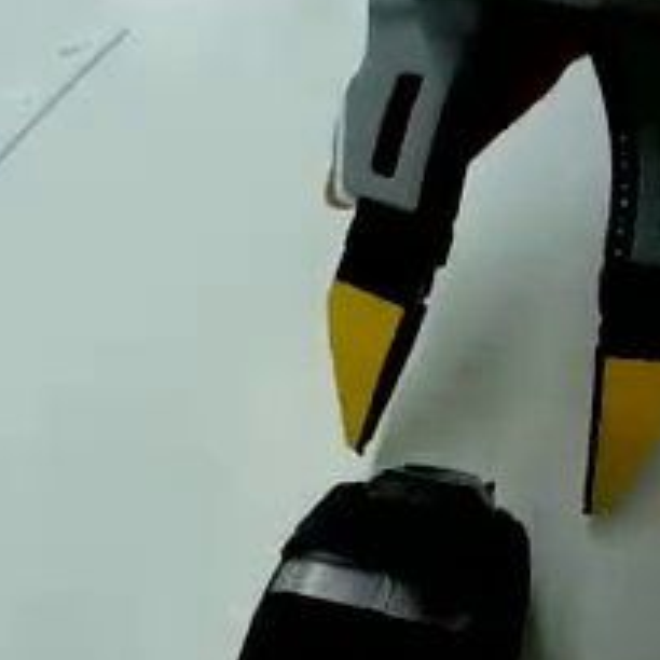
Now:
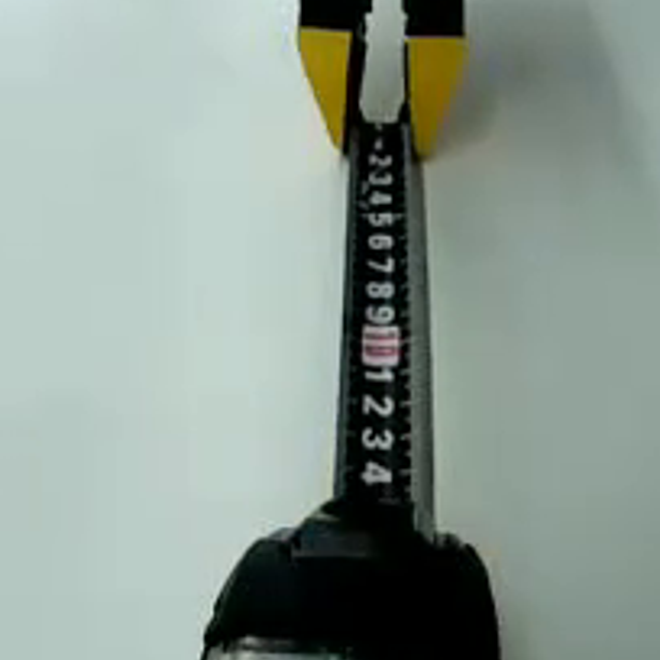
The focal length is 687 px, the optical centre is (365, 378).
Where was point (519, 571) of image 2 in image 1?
[565, 579]
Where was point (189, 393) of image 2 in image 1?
[302, 381]
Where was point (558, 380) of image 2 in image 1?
hidden
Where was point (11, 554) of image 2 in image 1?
[116, 493]
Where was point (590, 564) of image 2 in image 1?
[631, 585]
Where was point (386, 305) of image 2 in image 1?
moved
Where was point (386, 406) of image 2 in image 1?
moved
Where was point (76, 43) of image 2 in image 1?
[241, 64]
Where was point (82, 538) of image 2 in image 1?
[183, 488]
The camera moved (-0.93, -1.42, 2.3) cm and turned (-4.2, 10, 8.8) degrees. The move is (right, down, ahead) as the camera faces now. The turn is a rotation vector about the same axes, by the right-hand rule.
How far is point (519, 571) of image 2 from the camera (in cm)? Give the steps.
In image 1: (565, 579)
Lens distortion: too large to triangulate
Estimated depth ≈ 17.2 cm
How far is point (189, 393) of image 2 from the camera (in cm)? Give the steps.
In image 1: (302, 381)
Lens distortion: small
Corrected for the turn = (302, 381) rotated by (4.2, -10, -8.8) degrees = (175, 349)
Shift in y = 349 − 393 = -44 px
Pixels from centre = 349 − 378 = -29 px
Depth = (focal length × move down − pixels from centre × move ahead) / shift = (687 × (-1.42) − (-29) × 2.3) / (-44) = (-975.54 − (-66.7)) / (-44) = -908.84 / (-44) = 20.7 cm
